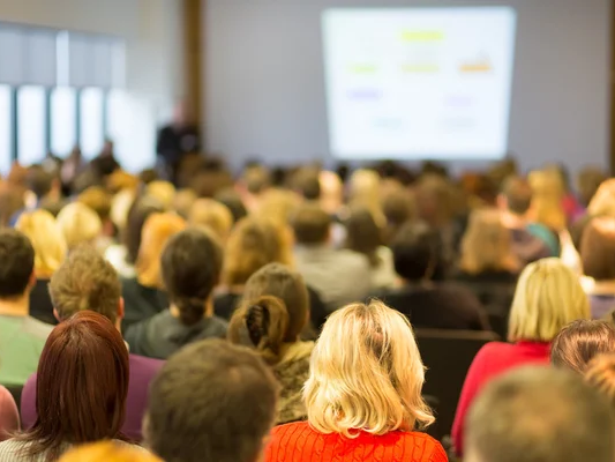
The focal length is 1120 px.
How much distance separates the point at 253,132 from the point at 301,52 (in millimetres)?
1511

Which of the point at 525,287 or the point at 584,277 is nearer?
the point at 525,287

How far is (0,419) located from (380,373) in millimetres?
1291

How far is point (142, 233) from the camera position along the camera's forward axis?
6435 mm

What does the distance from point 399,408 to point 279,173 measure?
10.4 metres

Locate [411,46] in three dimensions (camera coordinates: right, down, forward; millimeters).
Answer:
(1589, -2817, 17221)

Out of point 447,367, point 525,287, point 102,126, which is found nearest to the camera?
point 525,287

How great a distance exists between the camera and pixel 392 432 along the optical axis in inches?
111

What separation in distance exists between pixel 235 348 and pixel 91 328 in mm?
778

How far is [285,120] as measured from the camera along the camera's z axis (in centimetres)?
1818

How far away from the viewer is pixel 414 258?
225 inches

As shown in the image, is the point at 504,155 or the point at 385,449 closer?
the point at 385,449

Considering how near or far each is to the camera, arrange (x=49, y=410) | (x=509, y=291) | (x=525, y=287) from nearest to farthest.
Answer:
(x=49, y=410) → (x=525, y=287) → (x=509, y=291)

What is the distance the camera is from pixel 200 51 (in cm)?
1823

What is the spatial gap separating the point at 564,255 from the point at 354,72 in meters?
9.50

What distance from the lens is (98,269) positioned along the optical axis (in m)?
4.06

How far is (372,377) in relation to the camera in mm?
2807

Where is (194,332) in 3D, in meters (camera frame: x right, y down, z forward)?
(-0.46, 0.41, 4.53)

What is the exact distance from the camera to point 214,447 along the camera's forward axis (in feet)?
6.12

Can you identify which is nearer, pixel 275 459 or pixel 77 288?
pixel 275 459

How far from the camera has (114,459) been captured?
1.54 m

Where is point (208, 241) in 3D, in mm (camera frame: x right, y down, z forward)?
(-416, 46, 4711)

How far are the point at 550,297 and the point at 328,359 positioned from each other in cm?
139
